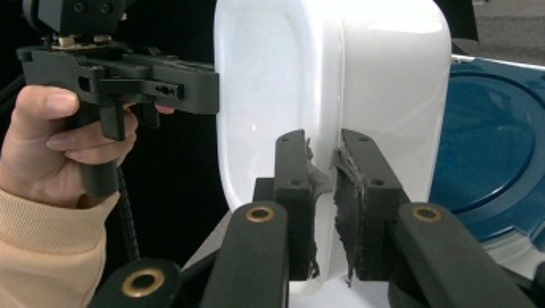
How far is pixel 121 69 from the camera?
20.1 centimetres

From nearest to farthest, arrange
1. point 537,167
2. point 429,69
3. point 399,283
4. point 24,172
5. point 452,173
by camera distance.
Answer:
1. point 399,283
2. point 429,69
3. point 537,167
4. point 452,173
5. point 24,172

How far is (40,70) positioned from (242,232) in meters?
0.210

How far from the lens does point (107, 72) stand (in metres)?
0.197

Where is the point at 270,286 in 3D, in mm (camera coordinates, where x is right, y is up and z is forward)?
(0, -19, 51)

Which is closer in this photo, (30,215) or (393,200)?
(393,200)

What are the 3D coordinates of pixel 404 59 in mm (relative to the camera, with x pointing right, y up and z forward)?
(50, 36, 127)

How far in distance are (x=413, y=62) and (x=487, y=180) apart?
9.6 centimetres

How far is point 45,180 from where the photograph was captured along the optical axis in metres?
0.271

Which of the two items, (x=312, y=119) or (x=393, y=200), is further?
(x=312, y=119)

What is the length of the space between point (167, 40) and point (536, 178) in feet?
3.337

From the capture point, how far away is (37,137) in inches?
9.29

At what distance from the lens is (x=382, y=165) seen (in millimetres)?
83

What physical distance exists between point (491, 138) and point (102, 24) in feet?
0.885

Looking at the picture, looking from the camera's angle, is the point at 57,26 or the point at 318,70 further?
the point at 57,26

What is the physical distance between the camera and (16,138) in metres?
0.238

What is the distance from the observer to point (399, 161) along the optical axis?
14.9cm

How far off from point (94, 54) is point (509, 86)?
269 mm

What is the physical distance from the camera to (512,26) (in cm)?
147.4

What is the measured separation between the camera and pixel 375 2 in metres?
0.127

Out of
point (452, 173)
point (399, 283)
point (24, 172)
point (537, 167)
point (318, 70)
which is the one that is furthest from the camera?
point (24, 172)

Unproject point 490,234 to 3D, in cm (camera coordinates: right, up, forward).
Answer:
(10.7, -4.0, 16.5)

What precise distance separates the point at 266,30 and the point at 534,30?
1.746 metres
